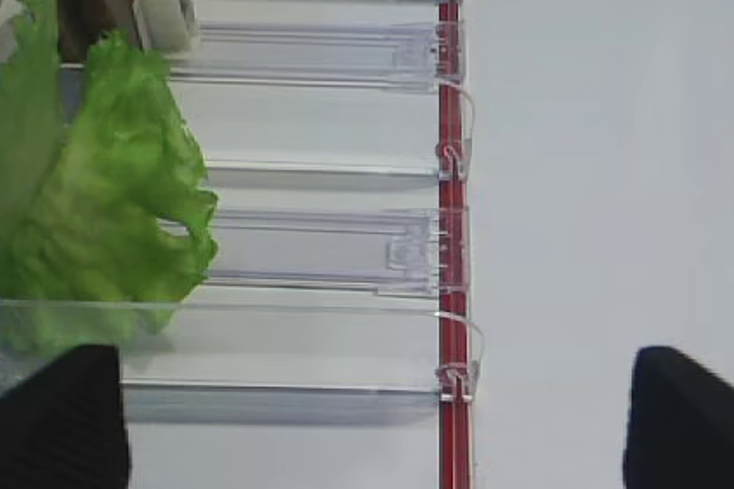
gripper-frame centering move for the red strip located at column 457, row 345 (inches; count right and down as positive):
[1.2, 3.7]
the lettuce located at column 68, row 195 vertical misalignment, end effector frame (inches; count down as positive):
1.2
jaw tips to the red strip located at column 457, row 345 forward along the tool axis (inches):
6.8
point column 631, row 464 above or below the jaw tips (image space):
below
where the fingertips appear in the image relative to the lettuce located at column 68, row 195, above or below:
below
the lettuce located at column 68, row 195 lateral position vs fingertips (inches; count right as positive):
-4.1
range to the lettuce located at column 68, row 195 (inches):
11.2
